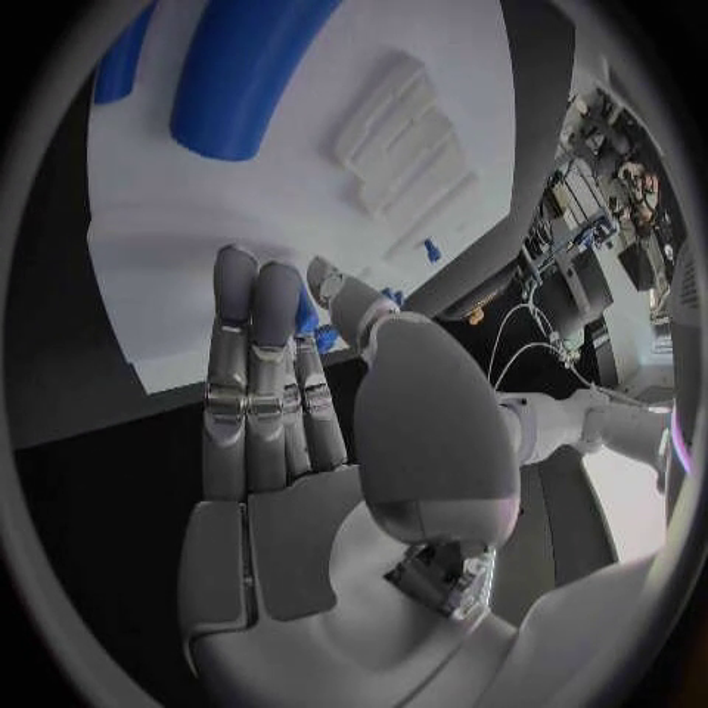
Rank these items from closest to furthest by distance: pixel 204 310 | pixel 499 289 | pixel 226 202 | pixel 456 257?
1. pixel 226 202
2. pixel 204 310
3. pixel 456 257
4. pixel 499 289

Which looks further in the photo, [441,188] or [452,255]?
[452,255]

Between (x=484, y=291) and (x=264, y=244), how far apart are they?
61.33 inches

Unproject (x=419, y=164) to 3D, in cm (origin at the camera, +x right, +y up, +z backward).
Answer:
(5.0, 10.6, -10.9)

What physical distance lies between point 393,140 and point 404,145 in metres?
0.01

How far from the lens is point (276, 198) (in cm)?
9.5

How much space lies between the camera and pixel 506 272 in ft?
3.50

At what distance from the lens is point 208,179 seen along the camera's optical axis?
0.218 feet

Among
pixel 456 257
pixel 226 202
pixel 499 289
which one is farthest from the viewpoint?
pixel 499 289

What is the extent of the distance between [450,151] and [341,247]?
0.11 metres

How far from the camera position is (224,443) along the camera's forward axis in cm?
7.0

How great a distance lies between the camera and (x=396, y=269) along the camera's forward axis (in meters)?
0.23

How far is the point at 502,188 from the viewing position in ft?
0.51

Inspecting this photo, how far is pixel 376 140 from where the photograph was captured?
8.8 cm

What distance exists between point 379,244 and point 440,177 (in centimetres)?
7.4

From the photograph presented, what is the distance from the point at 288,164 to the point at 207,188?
4.2 cm

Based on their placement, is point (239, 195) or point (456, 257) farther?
point (456, 257)

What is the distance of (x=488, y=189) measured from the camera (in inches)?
6.01

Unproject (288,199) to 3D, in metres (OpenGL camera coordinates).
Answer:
(-0.035, 0.072, -0.099)

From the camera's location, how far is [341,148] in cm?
8.6

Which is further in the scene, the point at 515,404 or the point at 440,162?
the point at 515,404

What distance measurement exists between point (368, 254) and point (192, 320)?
0.17 m

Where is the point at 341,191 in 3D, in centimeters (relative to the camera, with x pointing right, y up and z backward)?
(-0.4, 8.3, -11.0)
